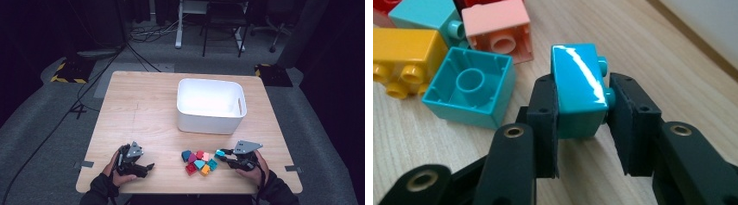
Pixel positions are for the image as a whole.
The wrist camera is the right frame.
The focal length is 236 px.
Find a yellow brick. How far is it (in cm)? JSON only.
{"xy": [399, 57], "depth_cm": 10.1}
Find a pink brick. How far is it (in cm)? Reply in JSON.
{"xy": [499, 28], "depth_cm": 11.4}
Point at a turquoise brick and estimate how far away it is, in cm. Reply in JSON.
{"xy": [579, 88], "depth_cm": 8.2}
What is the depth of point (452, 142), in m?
0.11
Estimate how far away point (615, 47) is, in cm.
15.1
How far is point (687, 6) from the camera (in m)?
0.14
